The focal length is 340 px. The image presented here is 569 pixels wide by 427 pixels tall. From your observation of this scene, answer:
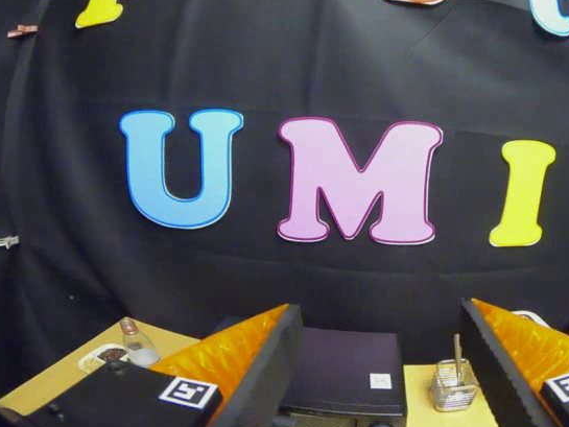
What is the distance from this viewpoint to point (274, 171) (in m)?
0.77

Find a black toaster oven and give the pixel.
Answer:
(344,396)

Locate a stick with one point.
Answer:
(458,350)

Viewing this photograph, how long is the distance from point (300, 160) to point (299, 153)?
0.02m

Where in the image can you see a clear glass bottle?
(136, 345)

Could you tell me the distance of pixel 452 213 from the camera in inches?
27.75

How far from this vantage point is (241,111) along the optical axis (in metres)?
0.77

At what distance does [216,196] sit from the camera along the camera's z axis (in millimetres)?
799

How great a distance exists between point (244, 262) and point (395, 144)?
469 millimetres

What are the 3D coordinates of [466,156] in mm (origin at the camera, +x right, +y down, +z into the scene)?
(404, -144, 678)

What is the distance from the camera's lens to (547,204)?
658 millimetres

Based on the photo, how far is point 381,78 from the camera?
69.0 centimetres

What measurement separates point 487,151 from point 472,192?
0.12 metres

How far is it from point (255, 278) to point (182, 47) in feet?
2.26

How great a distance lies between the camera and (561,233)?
661 mm

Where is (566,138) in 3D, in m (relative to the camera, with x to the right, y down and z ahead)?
(0.691, -0.200, 0.618)

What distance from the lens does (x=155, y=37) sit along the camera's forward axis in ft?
2.59
